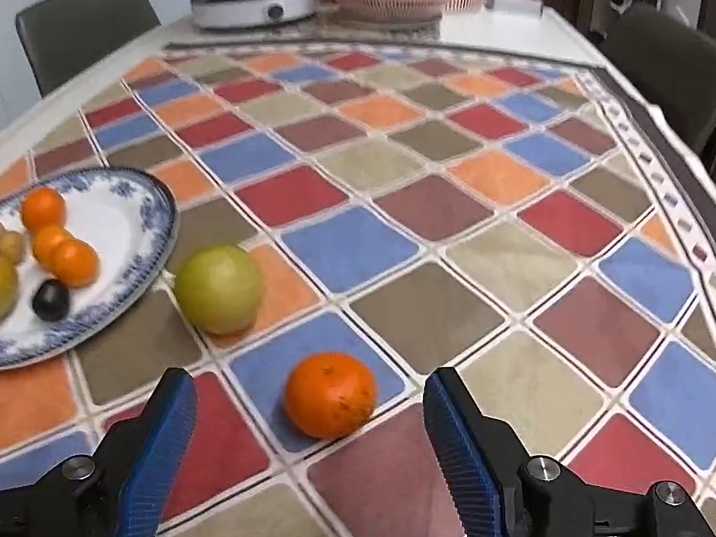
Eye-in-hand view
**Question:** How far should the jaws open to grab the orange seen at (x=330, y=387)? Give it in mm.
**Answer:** around 40 millimeters

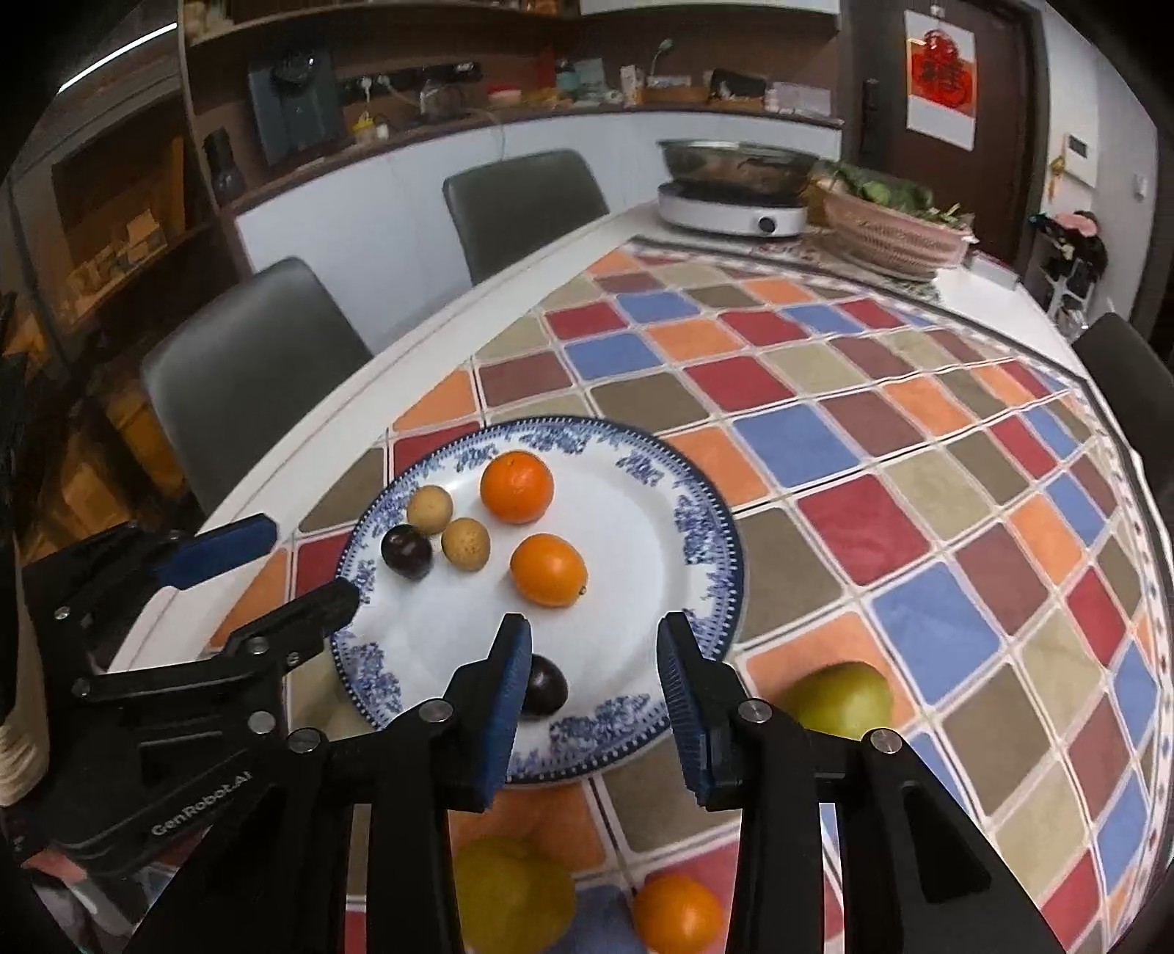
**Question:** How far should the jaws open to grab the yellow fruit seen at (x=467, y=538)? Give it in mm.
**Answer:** around 27 millimeters

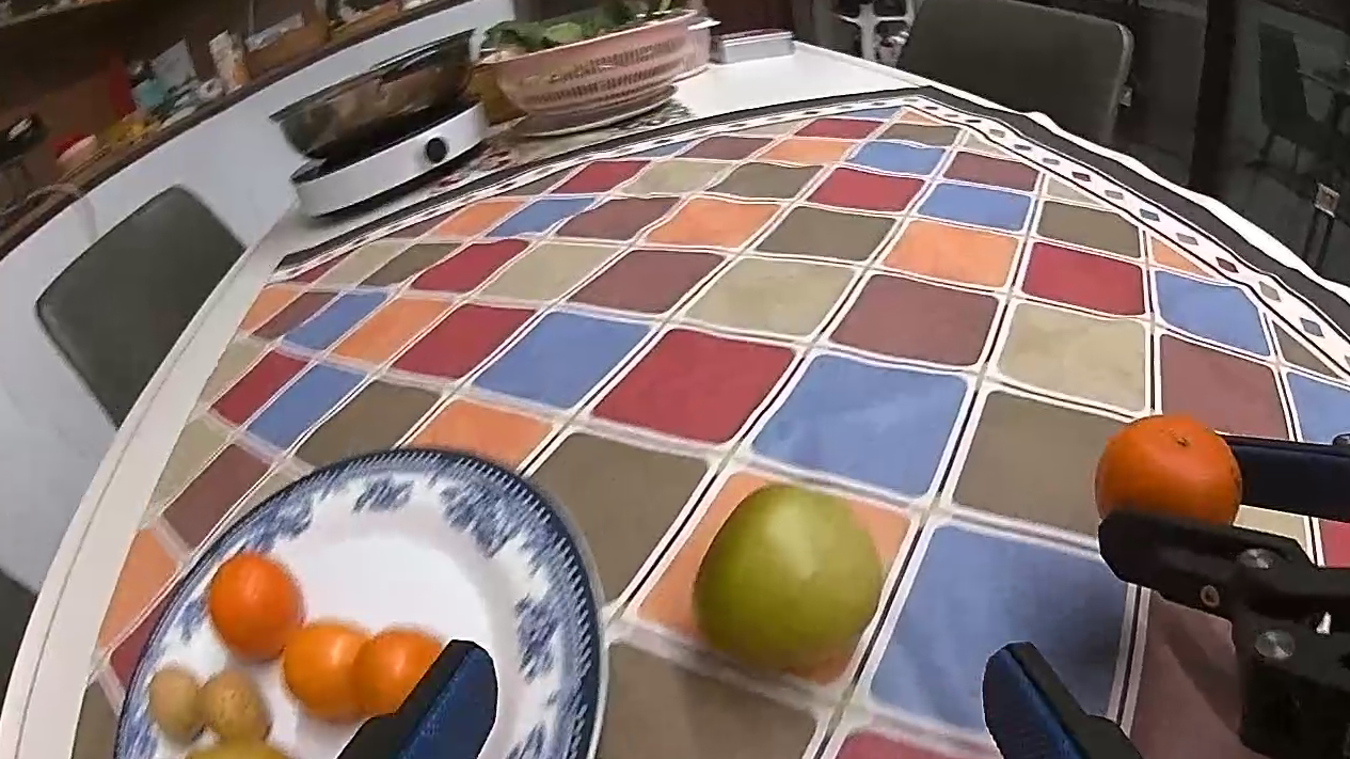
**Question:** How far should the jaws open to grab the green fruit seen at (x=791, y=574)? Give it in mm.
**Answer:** around 44 millimeters

